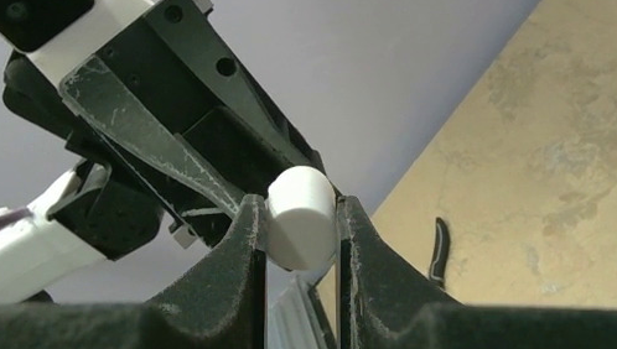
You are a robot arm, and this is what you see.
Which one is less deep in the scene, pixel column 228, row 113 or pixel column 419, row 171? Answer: pixel column 228, row 113
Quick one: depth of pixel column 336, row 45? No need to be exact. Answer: 0.75m
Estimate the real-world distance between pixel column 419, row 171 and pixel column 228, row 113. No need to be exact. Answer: 0.58m
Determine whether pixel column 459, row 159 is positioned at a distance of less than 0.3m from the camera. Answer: nope
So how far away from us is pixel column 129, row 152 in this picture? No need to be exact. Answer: 0.24m
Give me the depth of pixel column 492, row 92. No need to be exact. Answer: 0.73m
